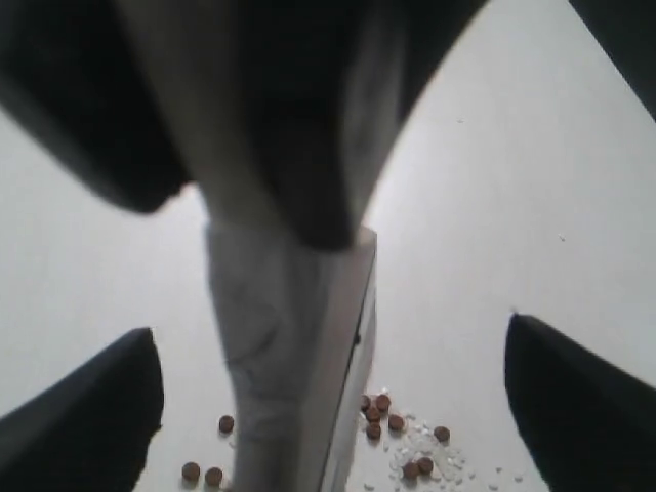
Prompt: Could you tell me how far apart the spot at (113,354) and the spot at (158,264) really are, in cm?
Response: 19.9 centimetres

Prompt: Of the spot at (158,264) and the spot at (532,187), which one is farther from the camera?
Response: the spot at (532,187)

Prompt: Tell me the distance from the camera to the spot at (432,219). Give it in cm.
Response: 35.6 centimetres

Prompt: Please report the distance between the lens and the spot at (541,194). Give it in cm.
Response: 39.6 centimetres

